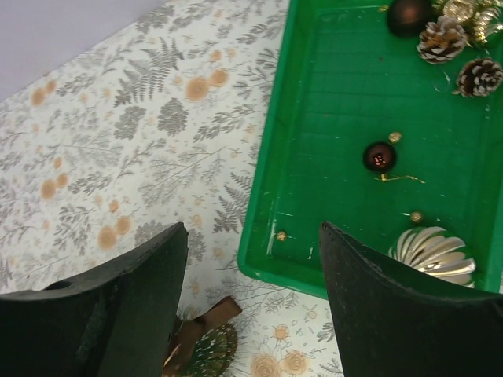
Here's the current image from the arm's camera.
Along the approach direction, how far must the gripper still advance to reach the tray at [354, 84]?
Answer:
27.0 cm
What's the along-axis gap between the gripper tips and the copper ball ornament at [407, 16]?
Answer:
28.3 cm
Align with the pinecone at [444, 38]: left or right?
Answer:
right
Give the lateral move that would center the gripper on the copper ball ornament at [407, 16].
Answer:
17.2 cm to the right
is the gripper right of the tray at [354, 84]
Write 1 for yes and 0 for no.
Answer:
0
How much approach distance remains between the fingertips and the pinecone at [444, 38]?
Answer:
24.5 cm
